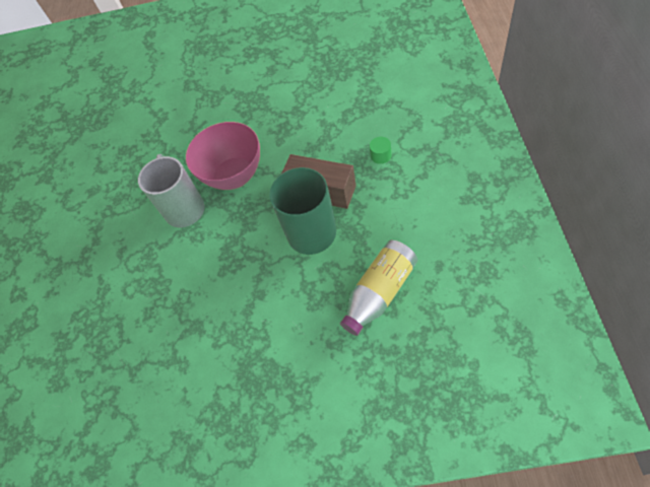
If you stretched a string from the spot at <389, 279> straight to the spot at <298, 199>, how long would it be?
about 8.0 inches
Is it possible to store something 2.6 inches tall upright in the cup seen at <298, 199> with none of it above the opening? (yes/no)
yes
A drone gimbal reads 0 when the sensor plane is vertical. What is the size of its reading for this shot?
about 60 degrees
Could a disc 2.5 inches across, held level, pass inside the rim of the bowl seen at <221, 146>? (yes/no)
yes
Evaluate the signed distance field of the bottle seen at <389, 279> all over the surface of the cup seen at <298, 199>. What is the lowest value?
about 3.2 inches
